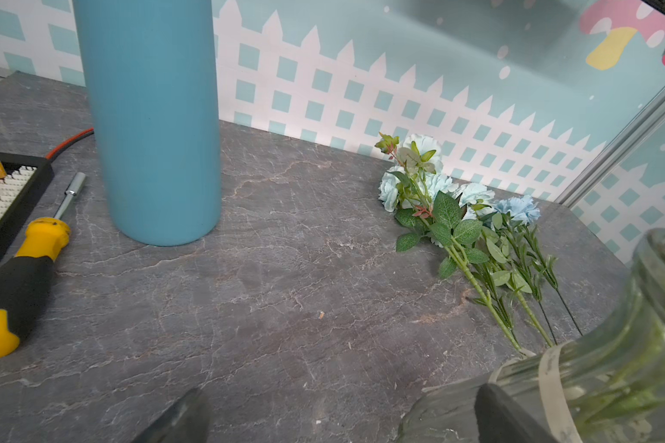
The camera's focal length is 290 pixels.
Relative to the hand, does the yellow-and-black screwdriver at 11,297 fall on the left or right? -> Left, that's it.
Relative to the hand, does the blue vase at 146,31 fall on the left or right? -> Left, that's it.
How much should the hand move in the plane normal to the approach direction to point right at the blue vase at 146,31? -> Move 116 millimetres left and 114 millimetres up.
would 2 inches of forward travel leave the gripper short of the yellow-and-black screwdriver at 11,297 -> yes
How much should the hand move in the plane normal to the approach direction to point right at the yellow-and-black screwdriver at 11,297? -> Go 215 millimetres left and 28 millimetres down.
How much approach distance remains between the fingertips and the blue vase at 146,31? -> 142 millimetres forward.
